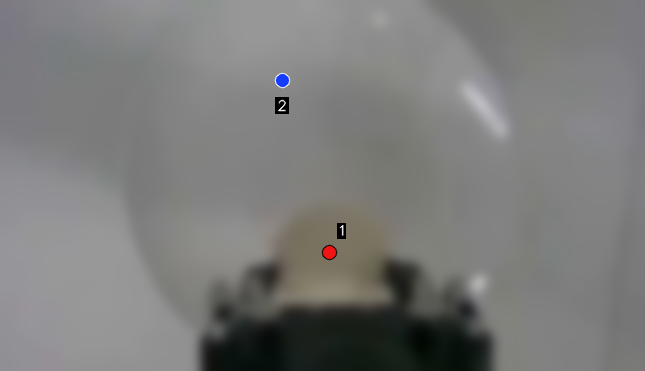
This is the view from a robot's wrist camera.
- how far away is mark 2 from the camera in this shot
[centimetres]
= 28.8
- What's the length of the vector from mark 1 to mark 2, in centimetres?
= 15.4
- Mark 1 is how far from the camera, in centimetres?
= 19.6
